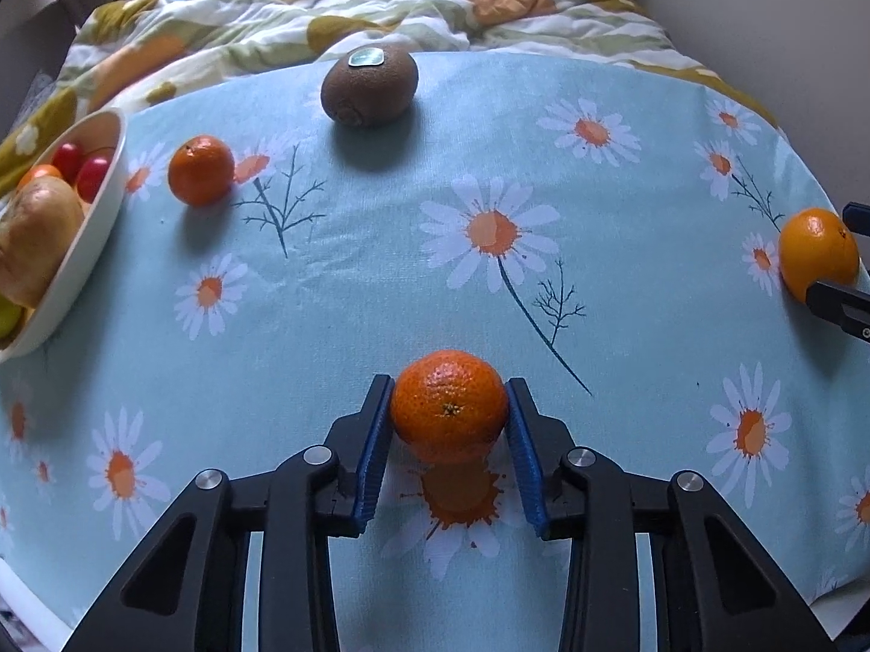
Give me the width of the mandarin at <447, 406>, please.
Answer: 0.034 meters
Depth estimate for the mandarin at <447, 406>, please.
Answer: 0.097 meters
Please tell me the depth of the brown kiwi as seen from the camera.
Answer: 0.157 meters
Tell me the distance between the brown kiwi at <370, 85> and the mandarin at <447, 406>.
Answer: 0.149 meters
